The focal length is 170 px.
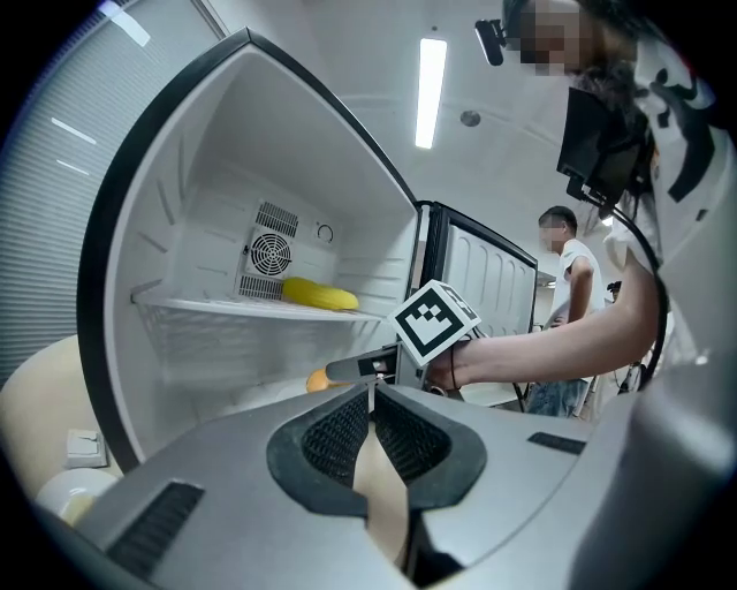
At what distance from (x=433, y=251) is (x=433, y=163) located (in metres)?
3.167

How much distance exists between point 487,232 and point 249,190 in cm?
51.1

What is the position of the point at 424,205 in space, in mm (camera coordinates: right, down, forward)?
(112, -188, 331)

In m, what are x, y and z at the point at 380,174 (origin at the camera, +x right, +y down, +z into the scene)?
(0.016, -0.191, 0.241)

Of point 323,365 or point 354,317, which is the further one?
point 323,365

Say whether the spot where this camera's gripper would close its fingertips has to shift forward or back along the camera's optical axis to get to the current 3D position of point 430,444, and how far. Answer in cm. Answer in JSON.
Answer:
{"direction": "back", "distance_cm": 5.2}

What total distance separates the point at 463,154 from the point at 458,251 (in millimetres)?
3060

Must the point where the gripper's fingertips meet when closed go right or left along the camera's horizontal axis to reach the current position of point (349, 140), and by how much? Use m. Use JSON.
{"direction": "left", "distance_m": 0.035}

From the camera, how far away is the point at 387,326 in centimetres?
34.3

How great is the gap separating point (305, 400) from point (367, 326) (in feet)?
0.947

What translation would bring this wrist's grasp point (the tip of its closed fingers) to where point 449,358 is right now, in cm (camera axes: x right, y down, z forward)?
(8.0, 1.7, 6.8)

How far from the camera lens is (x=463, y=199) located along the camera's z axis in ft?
7.968

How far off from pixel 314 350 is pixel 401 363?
0.315 m

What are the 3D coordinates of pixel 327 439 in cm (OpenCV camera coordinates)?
(-1.9, 6.5, 6.4)

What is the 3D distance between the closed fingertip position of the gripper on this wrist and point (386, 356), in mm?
83

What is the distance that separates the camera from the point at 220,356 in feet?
0.817

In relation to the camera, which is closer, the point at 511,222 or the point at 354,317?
the point at 354,317

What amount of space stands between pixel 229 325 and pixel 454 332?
13.88 inches

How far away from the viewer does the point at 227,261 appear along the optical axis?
24.7 cm

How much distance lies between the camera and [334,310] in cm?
31.2

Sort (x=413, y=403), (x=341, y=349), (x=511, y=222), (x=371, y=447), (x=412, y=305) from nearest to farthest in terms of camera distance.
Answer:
(x=413, y=403)
(x=412, y=305)
(x=371, y=447)
(x=341, y=349)
(x=511, y=222)

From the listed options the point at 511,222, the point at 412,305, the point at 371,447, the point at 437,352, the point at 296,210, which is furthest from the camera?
the point at 511,222

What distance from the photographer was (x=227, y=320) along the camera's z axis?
0.850 feet

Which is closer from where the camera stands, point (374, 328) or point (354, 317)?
point (354, 317)

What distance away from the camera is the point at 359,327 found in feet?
1.239

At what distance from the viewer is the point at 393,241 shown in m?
0.358

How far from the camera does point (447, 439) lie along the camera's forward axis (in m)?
0.050
